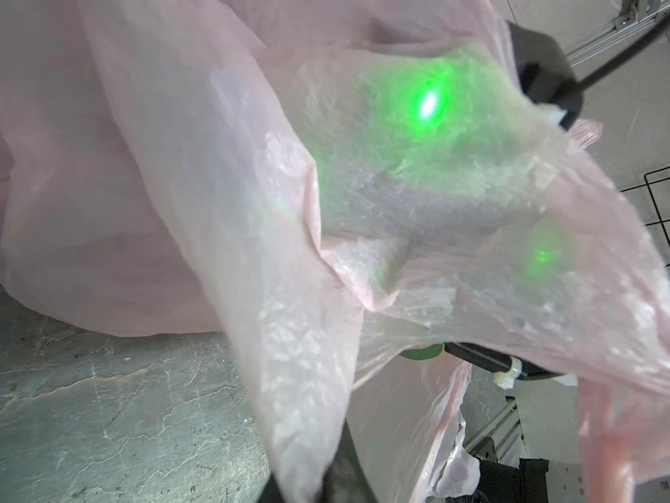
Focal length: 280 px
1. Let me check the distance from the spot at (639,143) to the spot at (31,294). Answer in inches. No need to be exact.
39 in
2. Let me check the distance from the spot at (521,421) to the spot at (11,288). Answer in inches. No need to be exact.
37 in
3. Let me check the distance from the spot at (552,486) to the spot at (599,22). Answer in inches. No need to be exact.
34 in
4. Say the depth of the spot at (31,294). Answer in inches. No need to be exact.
6 in
